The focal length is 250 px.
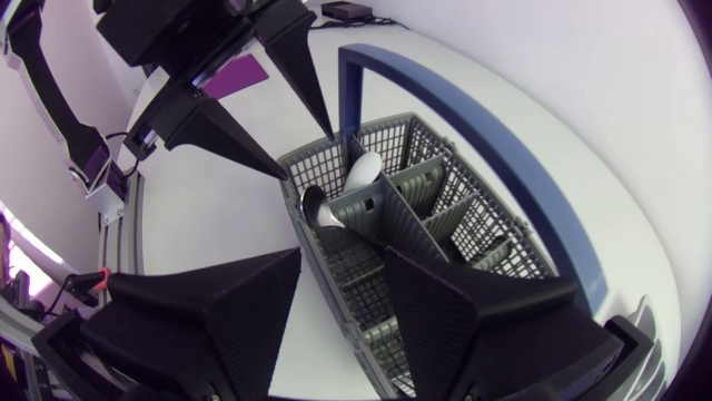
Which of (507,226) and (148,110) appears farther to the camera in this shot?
(507,226)

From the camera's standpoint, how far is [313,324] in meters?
0.237

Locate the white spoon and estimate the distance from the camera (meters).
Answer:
(358, 173), 0.212 meters

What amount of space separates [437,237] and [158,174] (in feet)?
1.579

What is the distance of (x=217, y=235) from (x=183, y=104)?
0.240m

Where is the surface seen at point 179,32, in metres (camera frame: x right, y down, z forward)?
(-0.073, -0.068, 0.077)

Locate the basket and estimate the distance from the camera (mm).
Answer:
(446, 227), 217 mm

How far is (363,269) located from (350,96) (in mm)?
177

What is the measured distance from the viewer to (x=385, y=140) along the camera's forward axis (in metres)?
0.264

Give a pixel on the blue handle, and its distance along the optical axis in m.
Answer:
[467, 117], 0.088 m

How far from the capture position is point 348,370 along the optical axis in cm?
20.5

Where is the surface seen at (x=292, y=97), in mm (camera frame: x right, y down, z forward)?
(-113, -188, 498)

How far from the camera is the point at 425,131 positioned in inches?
9.53

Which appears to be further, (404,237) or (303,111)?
(303,111)

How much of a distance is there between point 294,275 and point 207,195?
12.55 inches

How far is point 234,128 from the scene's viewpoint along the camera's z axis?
0.136m

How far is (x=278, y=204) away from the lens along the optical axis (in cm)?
33.4

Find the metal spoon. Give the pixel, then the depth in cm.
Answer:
(315, 208), 18.0 cm

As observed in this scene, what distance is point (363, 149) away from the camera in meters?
0.219

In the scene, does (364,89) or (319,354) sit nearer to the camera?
(319,354)

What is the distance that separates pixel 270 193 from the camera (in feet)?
1.134
